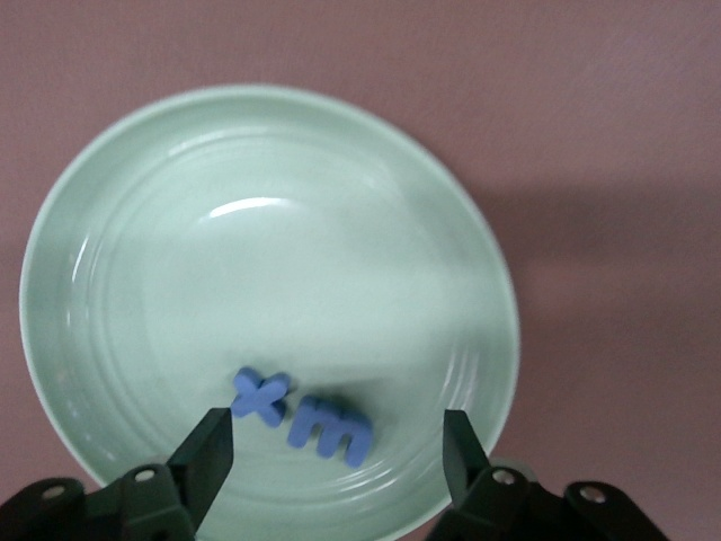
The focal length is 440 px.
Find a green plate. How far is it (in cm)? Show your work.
Location: (264, 228)
Opposite edges: (20, 313), (516, 313)
Size in the image = 516 - 20 = 496 px
Real size ~ 19.5 cm
Distance = focal length * real size / size in the image = 440 * 19.5 / 496 = 17.3 cm
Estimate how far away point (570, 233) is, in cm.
17.8
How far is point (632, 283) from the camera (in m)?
0.181
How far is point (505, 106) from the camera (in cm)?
16.8
